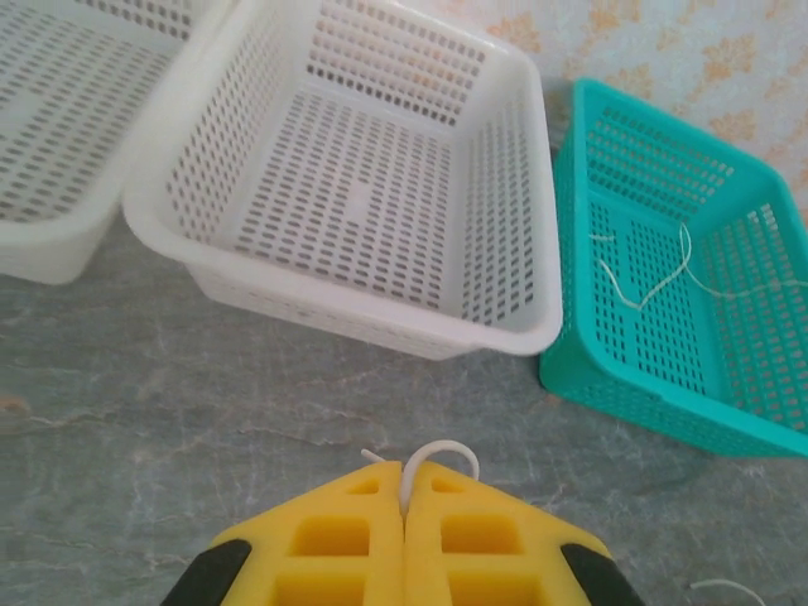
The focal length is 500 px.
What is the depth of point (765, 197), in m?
0.53
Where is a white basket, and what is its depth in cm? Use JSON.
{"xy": [346, 179], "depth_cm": 45.4}
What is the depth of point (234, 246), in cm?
38.0
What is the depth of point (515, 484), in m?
0.36
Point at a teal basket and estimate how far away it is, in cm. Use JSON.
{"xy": [705, 369], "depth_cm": 48.5}
